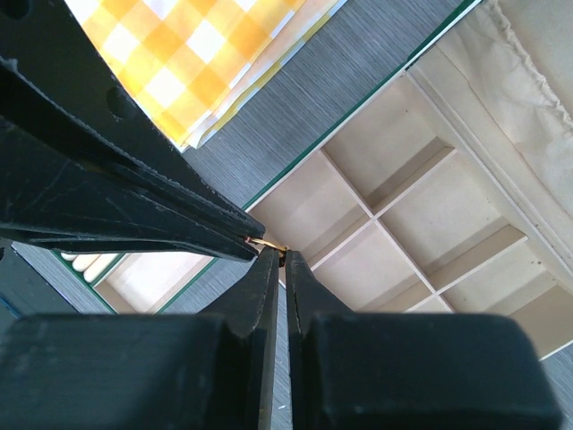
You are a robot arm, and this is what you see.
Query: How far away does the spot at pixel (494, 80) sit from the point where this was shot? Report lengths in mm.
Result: 192 millimetres
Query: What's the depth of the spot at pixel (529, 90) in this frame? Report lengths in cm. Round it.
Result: 18 centimetres
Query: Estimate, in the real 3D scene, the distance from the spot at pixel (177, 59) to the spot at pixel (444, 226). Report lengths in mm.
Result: 266 millimetres
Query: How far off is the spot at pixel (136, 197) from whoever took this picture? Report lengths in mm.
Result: 100 millimetres
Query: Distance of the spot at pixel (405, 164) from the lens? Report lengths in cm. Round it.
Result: 29 centimetres
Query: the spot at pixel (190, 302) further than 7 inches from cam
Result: Yes
